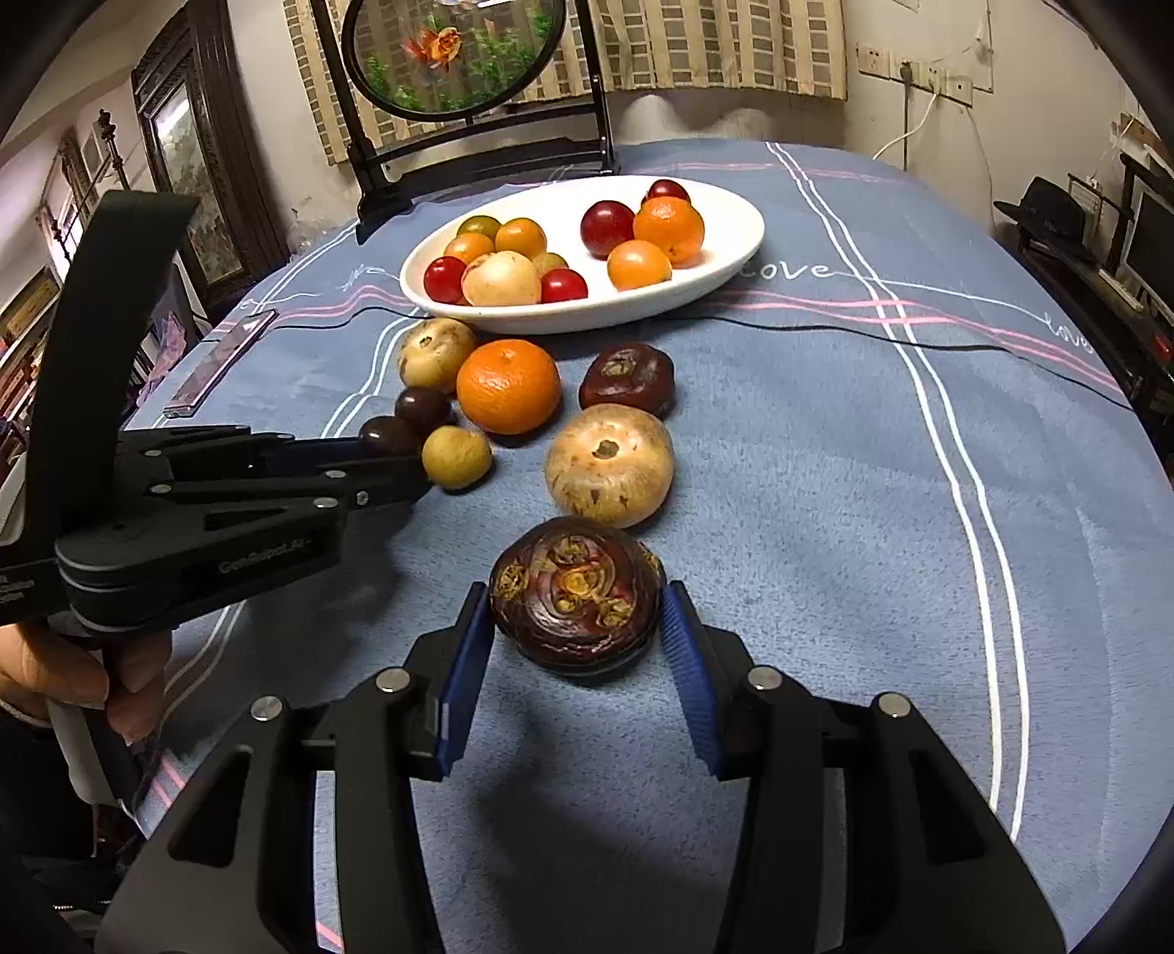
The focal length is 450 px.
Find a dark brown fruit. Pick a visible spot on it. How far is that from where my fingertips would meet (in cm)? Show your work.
Where the fingertips would meet: at (585, 603), depth ≈ 12.9 cm
Dark brown fruit: at (577, 604), depth ≈ 10.7 cm
Forward = object depth - fingertip depth = 10.7 - 12.9 = -2.2 cm
Right of the fingertips ≈ -0.2 cm
Down from the fingertips ≈ -0.6 cm
Total distance = sqrt(forward^2 + right^2 + down^2) = sqrt((-2.2)^2 + (-0.2)^2 + (-0.6)^2) = 2.3 cm
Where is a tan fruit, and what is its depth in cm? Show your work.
Position in the image: (610, 464)
Edge pixels: (550, 447), (673, 480)
Size in pixels = sqrt((673 - 550)^2 + (480 - 447)^2) = 127 px
Physical size ≈ 4.2 cm
Distance = focal length * physical size / size in pixels = 450 * 4.2 / 127 = 14.9 cm
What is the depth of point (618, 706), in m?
0.117
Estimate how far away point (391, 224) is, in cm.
50.1
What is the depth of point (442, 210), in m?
0.469
